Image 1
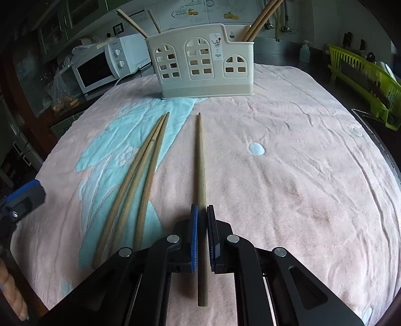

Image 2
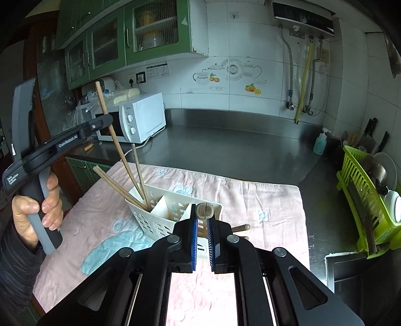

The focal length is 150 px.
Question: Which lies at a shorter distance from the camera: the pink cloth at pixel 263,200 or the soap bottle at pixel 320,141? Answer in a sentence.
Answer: Between the pink cloth at pixel 263,200 and the soap bottle at pixel 320,141, the one more in the foreground is the pink cloth.

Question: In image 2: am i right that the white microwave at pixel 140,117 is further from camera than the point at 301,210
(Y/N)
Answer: Y.

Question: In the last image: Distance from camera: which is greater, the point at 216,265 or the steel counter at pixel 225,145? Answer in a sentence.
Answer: Out of the point at 216,265 and the steel counter at pixel 225,145, the one further from the camera is the steel counter at pixel 225,145.

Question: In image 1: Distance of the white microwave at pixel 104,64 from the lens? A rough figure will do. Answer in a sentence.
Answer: Seen from the camera, the white microwave at pixel 104,64 lies at a depth of 59 centimetres.

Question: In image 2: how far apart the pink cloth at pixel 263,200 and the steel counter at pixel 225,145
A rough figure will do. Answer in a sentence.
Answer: The vector from the pink cloth at pixel 263,200 to the steel counter at pixel 225,145 has a length of 40 centimetres.

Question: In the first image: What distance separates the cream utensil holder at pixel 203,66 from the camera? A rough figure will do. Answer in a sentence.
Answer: The distance between the lens and the cream utensil holder at pixel 203,66 is 23 centimetres.

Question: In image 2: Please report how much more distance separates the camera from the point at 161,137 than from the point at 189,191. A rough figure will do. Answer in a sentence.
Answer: The difference in camera distance, the point at 161,137 minus the point at 189,191, is 39 centimetres.

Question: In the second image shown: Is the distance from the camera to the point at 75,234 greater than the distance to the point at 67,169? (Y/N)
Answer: N.

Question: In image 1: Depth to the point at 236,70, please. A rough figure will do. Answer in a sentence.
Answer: Looking through the camera, the point at 236,70 is about 23 centimetres away.

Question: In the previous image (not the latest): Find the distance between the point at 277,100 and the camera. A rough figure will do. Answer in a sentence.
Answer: In camera coordinates, the point at 277,100 has a depth of 24 centimetres.

